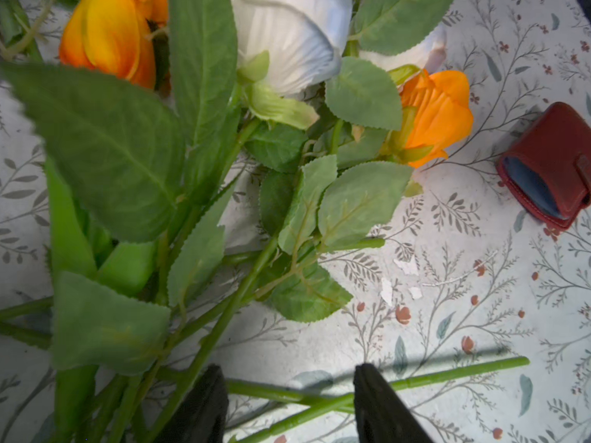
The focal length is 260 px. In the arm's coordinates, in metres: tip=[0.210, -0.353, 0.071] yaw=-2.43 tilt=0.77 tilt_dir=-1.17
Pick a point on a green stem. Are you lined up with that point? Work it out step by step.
Green stem: pixel (332, 403)
Going straight down, the gripper lands at: (259, 350)
Error right in the image ~ 0.042 m
Error up in the image ~ -0.027 m
Image right, in the arm's axes = (cos(yaw), sin(yaw)) = (cos(-2.43), sin(-2.43)) = (-0.757, -0.653)
Image up, in the arm's axes = (-sin(yaw), cos(yaw)) = (0.653, -0.757)
Move = error right * image right + error up * image up = 0.042 * (-0.757, -0.653) + (-0.027) * (0.653, -0.757) = (-0.049, -0.007) m
Goal = tip + move = (0.210, -0.353) + (-0.049, -0.007) = (0.161, -0.360) m
Length of the move = sqrt((-0.049)**2 + (-0.007)**2) = 0.049 m
Lined up (within 0.02 m)? 0.049 >= 0.02, so no
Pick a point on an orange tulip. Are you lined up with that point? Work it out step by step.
Orange tulip: pixel (104, 42)
Going straight down, the gripper lands at: (259, 350)
Error right in the image ~ -0.075 m
Error up in the image ~ 0.116 m
Image right, in the arm's axes = (cos(yaw), sin(yaw)) = (cos(-2.43), sin(-2.43)) = (-0.757, -0.653)
Image up, in the arm's axes = (-sin(yaw), cos(yaw)) = (0.653, -0.757)
Move = error right * image right + error up * image up = -0.075 * (-0.757, -0.653) + 0.116 * (0.653, -0.757) = (0.133, -0.039) m
Goal = tip + move = (0.210, -0.353) + (0.133, -0.039) = (0.343, -0.392) m
Length of the move = sqrt(0.133**2 + (-0.039)**2) = 0.139 m
Lined up (within 0.02 m)? 0.139 >= 0.02, so no
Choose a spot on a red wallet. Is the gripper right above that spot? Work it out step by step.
Red wallet: pixel (551, 167)
Going straight down, the gripper lands at: (259, 350)
Error right in the image ~ 0.230 m
Error up in the image ~ 0.124 m
Image right, in the arm's axes = (cos(yaw), sin(yaw)) = (cos(-2.43), sin(-2.43)) = (-0.757, -0.653)
Image up, in the arm's axes = (-sin(yaw), cos(yaw)) = (0.653, -0.757)
Move = error right * image right + error up * image up = 0.230 * (-0.757, -0.653) + 0.124 * (0.653, -0.757) = (-0.093, -0.244) m
Goal = tip + move = (0.210, -0.353) + (-0.093, -0.244) = (0.117, -0.597) m
Length of the move = sqrt((-0.093)**2 + (-0.244)**2) = 0.261 m
Lined up (within 0.02 m)? 0.261 >= 0.02, so no
